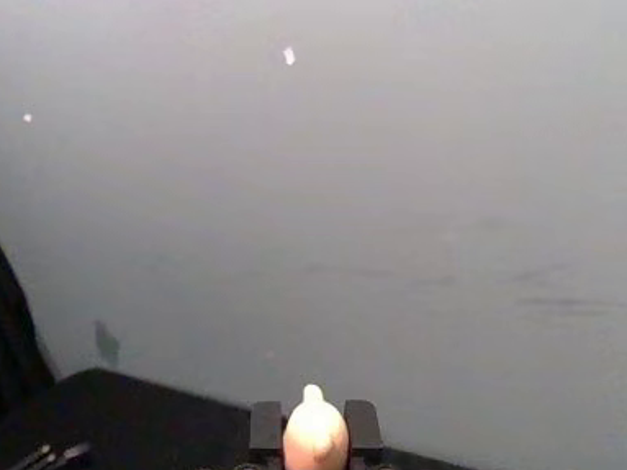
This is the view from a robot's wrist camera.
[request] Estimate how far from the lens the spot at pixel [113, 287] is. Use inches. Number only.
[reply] 31.9
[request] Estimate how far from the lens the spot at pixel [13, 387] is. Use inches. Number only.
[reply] 39.7
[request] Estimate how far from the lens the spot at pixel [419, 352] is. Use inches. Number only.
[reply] 20.8
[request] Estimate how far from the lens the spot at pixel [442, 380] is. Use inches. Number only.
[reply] 20.8
